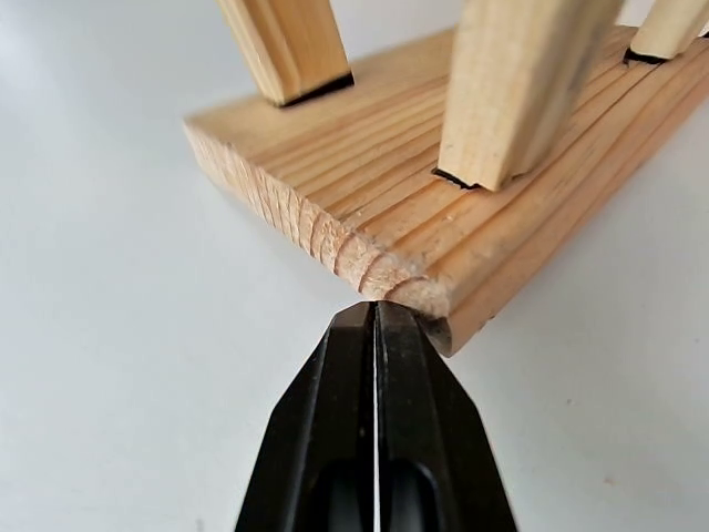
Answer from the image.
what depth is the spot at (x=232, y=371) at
0.121 m.
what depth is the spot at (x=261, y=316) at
0.133 m.
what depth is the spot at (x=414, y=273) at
0.090 m.
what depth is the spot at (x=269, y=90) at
0.156 m.
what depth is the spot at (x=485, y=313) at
0.104 m.
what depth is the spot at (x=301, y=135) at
0.137 m.
